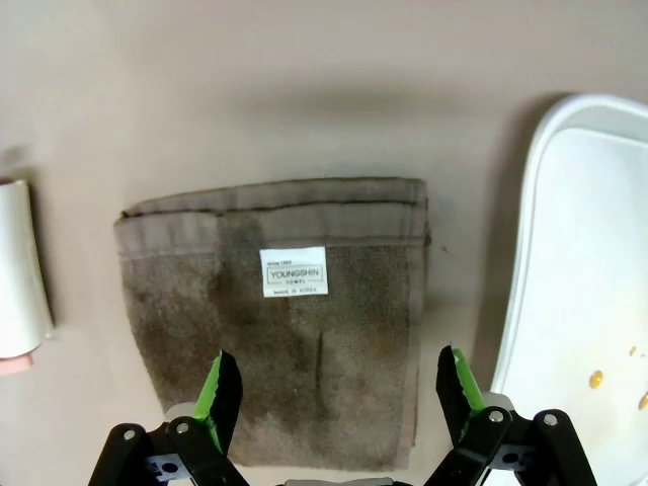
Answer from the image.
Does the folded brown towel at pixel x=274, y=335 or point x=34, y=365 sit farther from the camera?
Point x=34, y=365
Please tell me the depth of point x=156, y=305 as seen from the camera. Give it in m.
About 0.183m
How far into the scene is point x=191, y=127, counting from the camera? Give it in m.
About 0.170m
